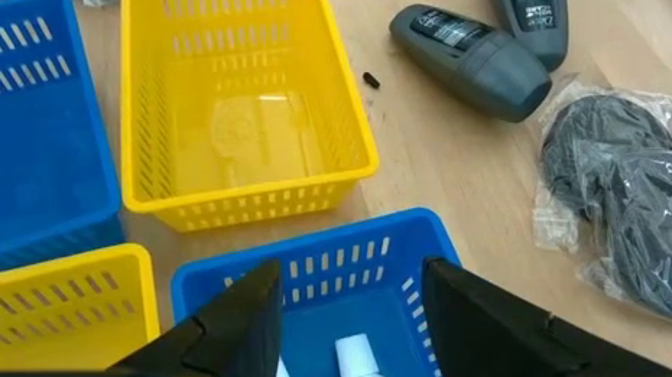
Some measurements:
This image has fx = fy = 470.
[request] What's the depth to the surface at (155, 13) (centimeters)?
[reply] It's 27.2cm away.
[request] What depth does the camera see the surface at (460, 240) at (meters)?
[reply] 0.261m or so.
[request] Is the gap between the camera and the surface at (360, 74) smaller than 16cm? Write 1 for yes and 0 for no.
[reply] 0
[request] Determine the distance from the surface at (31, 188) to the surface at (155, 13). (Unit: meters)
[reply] That's roughly 0.123m.
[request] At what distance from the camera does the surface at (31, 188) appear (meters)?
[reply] About 0.252m.
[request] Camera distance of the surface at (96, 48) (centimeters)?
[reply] Maybe 31.1cm.
